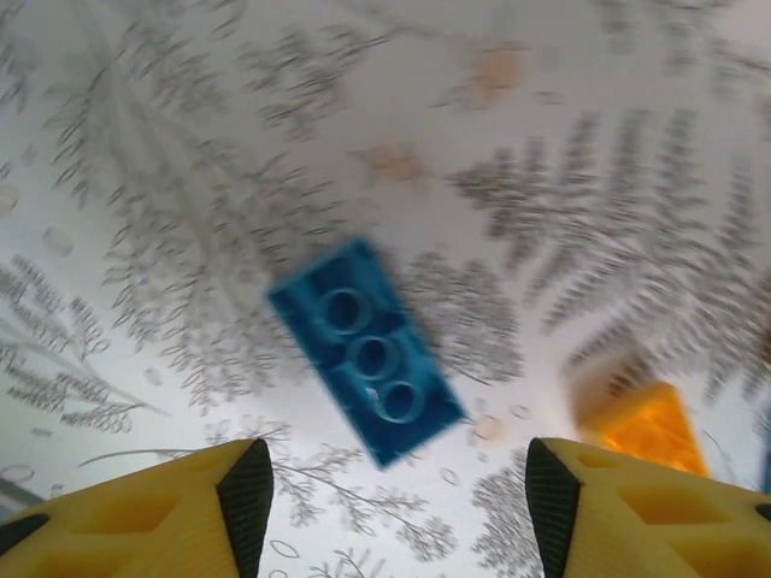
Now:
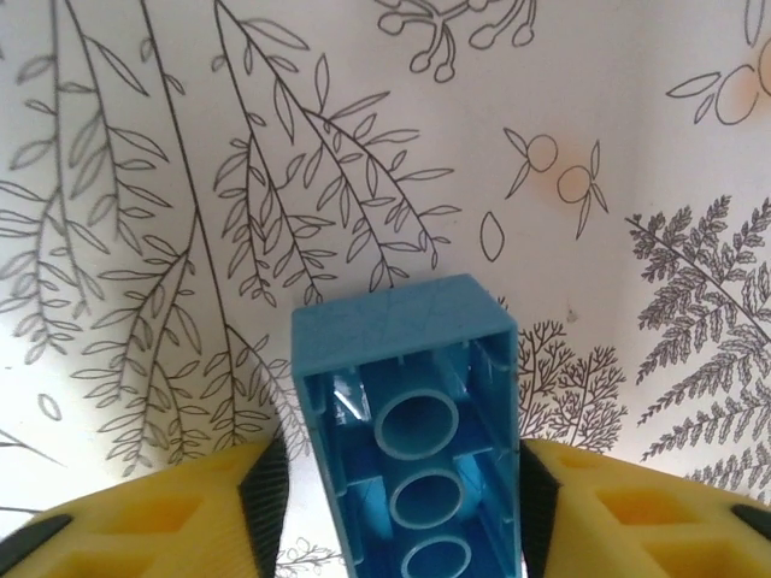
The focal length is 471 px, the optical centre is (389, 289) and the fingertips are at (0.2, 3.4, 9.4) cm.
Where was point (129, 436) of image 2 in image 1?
[199, 387]
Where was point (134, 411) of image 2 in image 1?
[198, 370]
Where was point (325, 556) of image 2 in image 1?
[346, 456]
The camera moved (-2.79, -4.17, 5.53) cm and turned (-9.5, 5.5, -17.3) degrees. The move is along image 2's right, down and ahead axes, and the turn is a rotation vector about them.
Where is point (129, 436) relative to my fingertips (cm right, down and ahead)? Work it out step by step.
Same point in image 1: (199, 387)
Lens distortion: small
Without the rotation = (199, 387) rotated by (9.5, -5.5, 17.3) degrees = (137, 242)
Shift in y = 242 - 436 = -194 px
Pixels from centre = 242 - 289 = -47 px
Depth = (focal length * move down - pixels from centre * move ahead) / shift = (471 * (-4.17) - (-47) * 5.53) / (-194) = (-1964.07 - (-259.91)) / (-194) = -1704.16 / (-194) = 8.8 cm
Right of the camera = (x - centre x) * depth / focal length = (129 - 389) * 8.8 / 471 = -4.9 cm
Down from the camera = (y - centre y) * depth / focal length = (436 - 289) * 8.8 / 471 = 2.7 cm
Offset = (right, down, depth) - fingertips = (-4.9, 2.7, 8.8) - (0.2, 3.4, 9.4) = (-5.1, -0.7, -0.6) cm
Would closing now pinch that exact spot? no
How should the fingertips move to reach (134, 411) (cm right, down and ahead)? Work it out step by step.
Same point in image 1: (198, 370)
Lens distortion: small
Without the rotation = (198, 370) rotated by (9.5, -5.5, 17.3) degrees = (140, 224)
Shift in y = 224 - 411 = -187 px
Pixels from centre = 224 - 289 = -65 px
Depth = (focal length * move down - pixels from centre * move ahead) / shift = (471 * (-4.17) - (-65) * 5.53) / (-187) = (-1964.07 - (-359.45)) / (-187) = -1604.62 / (-187) = 8.6 cm
Right of the camera = (x - centre x) * depth / focal length = (134 - 389) * 8.6 / 471 = -4.7 cm
Down from the camera = (y - centre y) * depth / focal length = (411 - 289) * 8.6 / 471 = 2.2 cm
Offset = (right, down, depth) - fingertips = (-4.7, 2.2, 8.6) - (0.2, 3.4, 9.4) = (-4.9, -1.2, -0.8) cm
Would closing now pinch that exact spot? maybe
